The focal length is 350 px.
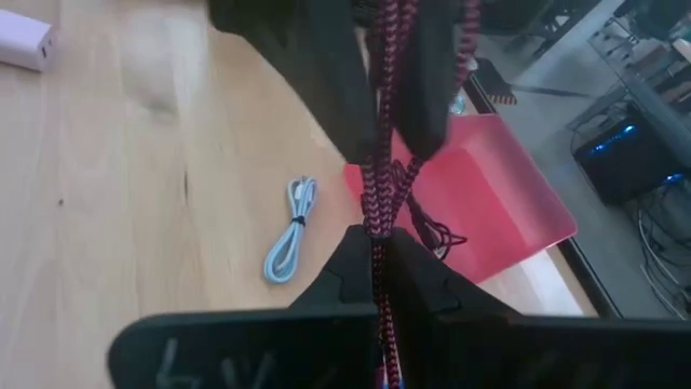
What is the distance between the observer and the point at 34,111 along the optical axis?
286 mm

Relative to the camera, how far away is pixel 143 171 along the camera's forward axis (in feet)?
0.982

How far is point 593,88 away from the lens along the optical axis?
3.328 meters

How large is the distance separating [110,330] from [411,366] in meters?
0.245

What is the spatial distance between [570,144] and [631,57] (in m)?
0.971

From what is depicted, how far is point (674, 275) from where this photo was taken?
252.0 cm

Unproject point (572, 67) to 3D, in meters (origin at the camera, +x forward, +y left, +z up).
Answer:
(3.456, -2.263, 1.242)

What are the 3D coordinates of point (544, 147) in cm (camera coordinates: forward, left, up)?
(269.7, -154.3, 34.8)

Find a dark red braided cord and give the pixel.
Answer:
[377, 195]

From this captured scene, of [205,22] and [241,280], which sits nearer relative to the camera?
[241,280]

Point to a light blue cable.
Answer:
(287, 243)

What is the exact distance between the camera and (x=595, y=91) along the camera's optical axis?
3284 millimetres

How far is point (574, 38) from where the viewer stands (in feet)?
11.627

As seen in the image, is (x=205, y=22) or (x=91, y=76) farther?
(x=205, y=22)

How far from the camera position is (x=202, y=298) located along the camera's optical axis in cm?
26.9

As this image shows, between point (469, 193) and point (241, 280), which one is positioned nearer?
point (241, 280)

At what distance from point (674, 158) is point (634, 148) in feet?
0.755

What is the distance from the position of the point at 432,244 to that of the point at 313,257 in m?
0.129

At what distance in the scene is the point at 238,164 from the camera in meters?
0.344
